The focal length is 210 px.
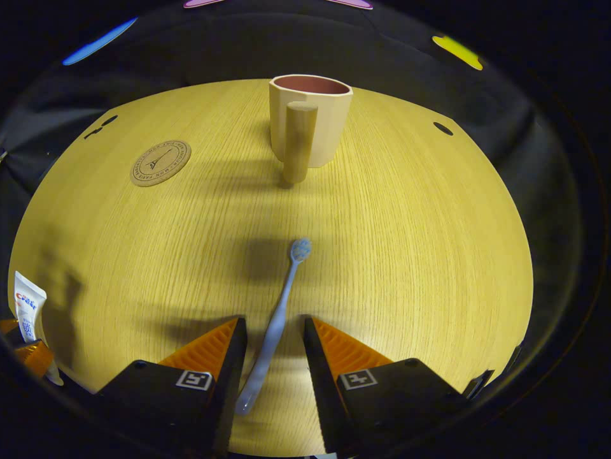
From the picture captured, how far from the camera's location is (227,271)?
15.5 centimetres

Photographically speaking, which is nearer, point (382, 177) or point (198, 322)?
point (198, 322)

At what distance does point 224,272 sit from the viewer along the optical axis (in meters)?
0.154

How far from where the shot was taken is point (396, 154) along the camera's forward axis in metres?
0.254

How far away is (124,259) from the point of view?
140 millimetres

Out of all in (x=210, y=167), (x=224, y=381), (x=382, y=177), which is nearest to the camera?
(x=224, y=381)

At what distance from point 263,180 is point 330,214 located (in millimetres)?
79

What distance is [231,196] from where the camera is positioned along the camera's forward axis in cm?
18.7

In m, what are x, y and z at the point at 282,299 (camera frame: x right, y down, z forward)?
(-0.016, 0.061, 0.147)

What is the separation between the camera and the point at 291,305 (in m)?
0.151

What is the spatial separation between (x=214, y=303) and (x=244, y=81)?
0.501 meters

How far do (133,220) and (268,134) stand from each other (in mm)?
203

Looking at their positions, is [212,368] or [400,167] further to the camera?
[400,167]

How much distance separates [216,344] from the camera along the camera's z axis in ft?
0.311

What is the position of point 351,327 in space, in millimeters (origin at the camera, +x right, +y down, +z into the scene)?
(41, 90, 147)

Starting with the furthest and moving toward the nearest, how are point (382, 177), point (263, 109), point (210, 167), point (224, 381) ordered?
point (263, 109)
point (382, 177)
point (210, 167)
point (224, 381)

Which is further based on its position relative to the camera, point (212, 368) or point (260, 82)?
point (260, 82)

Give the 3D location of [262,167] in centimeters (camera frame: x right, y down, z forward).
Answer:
(-4.5, -7.7, 20.9)

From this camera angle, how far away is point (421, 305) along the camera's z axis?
0.533 feet

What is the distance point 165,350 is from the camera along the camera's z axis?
0.367ft

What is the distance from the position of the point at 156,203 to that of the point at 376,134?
31.6 centimetres

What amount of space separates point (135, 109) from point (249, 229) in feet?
1.646

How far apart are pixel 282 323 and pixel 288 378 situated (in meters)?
0.057
